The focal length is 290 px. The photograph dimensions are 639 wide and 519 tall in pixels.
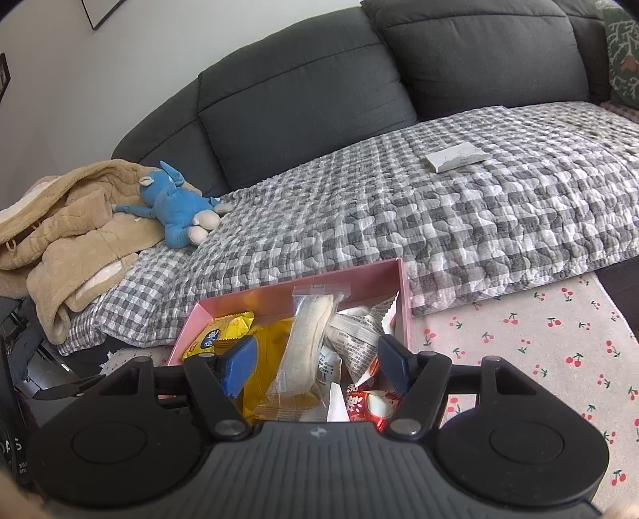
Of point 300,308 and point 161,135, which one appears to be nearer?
point 300,308

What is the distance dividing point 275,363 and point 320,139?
62.0 centimetres

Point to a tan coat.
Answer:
(60,224)

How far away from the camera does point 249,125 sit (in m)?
0.728

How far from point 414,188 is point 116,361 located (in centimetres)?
58.4

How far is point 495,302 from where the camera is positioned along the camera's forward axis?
25.1 centimetres

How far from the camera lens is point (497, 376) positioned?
2.92 inches

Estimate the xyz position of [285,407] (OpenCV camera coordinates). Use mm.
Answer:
(-20, 89, 180)

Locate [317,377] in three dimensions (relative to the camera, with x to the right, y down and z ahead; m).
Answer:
(0.001, 0.072, 0.192)

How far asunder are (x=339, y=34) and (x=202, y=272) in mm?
716

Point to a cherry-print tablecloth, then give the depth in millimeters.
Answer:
(539, 347), 192 millimeters

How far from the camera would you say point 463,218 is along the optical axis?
0.888 ft

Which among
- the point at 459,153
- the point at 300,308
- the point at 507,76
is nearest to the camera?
the point at 300,308

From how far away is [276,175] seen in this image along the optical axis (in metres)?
0.736

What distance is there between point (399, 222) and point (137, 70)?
1274 millimetres

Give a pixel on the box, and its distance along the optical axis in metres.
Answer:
[391, 280], 0.269 metres

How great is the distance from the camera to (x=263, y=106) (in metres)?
0.703

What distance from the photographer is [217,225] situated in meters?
0.631

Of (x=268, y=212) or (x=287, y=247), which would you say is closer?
(x=287, y=247)

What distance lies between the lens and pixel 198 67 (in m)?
0.847
